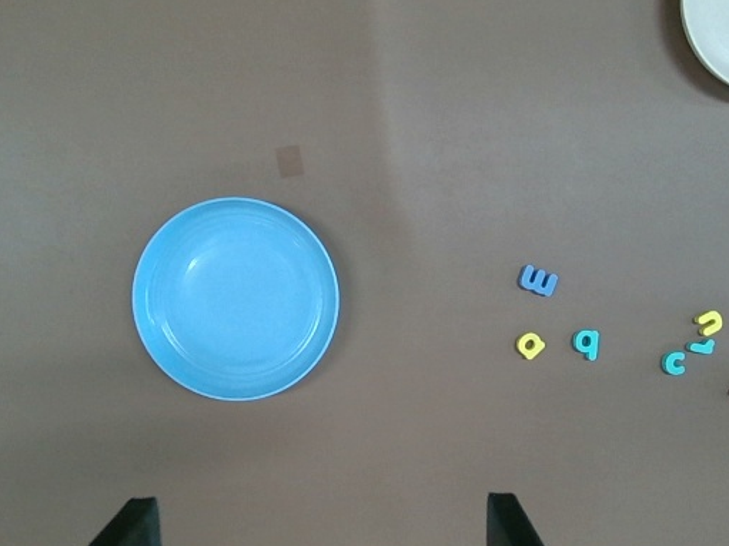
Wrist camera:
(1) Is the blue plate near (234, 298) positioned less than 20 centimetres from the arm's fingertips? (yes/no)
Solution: no
